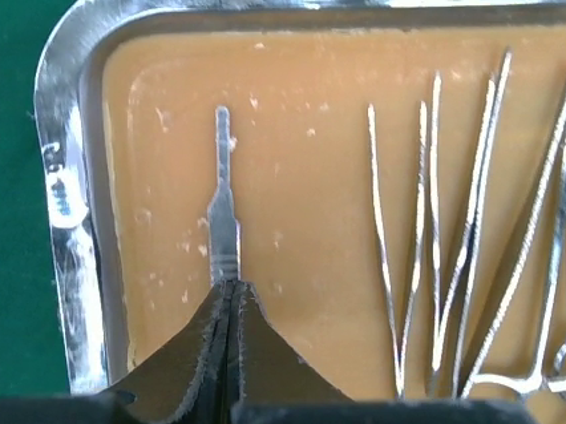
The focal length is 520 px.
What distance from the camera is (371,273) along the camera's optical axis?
0.163 meters

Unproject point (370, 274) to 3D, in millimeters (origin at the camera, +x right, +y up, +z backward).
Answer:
(27, -19, -163)

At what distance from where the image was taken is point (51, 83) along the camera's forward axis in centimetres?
14.0

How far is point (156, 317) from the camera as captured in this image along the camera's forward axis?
0.163 m

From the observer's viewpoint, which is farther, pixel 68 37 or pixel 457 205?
pixel 457 205

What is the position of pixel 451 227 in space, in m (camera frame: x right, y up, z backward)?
(0.051, -0.005, -0.160)

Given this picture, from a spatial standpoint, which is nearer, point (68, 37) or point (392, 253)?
point (68, 37)

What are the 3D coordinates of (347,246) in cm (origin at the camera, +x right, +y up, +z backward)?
(2.0, -1.1, -16.1)

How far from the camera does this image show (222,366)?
87mm

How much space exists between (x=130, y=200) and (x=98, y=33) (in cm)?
4.8

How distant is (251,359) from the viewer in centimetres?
8.8

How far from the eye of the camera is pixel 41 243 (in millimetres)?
158

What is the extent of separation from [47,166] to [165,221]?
37 millimetres

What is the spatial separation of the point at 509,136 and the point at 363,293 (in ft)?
0.210

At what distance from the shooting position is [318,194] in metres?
0.156

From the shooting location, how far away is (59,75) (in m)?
0.140

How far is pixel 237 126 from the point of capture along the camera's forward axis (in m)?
0.150

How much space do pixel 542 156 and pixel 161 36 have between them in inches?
4.60

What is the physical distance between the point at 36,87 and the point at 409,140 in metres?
0.107

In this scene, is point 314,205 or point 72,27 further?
point 314,205

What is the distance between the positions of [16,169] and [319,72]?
95 millimetres
